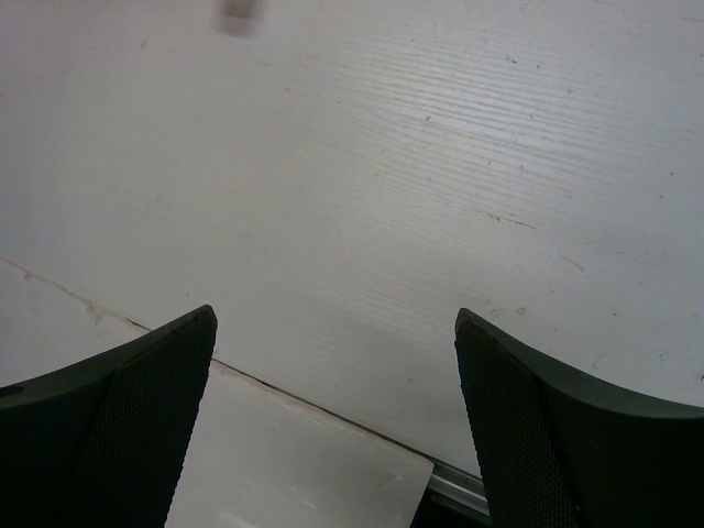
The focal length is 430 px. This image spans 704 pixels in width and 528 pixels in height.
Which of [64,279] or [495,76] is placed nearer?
[495,76]

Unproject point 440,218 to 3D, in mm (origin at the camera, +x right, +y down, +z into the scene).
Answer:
(55, -32, 268)

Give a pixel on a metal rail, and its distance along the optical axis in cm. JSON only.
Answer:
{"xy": [457, 484], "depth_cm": 26.9}

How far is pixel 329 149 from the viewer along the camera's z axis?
0.286m

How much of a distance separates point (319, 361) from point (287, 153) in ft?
0.467

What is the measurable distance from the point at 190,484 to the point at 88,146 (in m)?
0.270

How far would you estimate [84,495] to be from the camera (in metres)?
0.078

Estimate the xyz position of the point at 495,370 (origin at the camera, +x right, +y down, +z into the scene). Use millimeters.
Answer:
(35, 25, 106)

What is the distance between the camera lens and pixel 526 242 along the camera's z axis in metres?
0.256

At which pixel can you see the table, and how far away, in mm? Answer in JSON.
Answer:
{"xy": [333, 422], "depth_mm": 284}

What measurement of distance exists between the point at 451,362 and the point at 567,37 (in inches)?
8.02

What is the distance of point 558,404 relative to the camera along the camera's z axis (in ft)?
0.241

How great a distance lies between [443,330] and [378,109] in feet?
0.482

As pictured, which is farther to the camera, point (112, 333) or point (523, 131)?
point (112, 333)

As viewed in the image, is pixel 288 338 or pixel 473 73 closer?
pixel 473 73

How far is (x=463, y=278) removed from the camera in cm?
26.5

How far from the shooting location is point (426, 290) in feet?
0.889

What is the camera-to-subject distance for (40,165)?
0.348 meters

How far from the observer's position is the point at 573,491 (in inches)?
2.71
